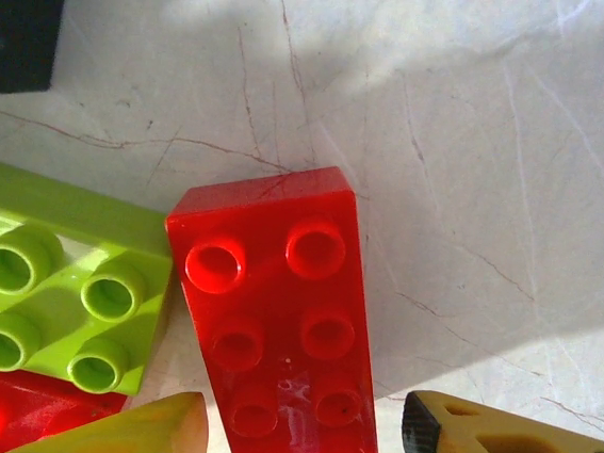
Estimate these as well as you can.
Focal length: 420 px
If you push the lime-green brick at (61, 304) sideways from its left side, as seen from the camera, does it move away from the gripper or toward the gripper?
toward the gripper

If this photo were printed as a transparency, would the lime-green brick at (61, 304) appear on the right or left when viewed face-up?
left

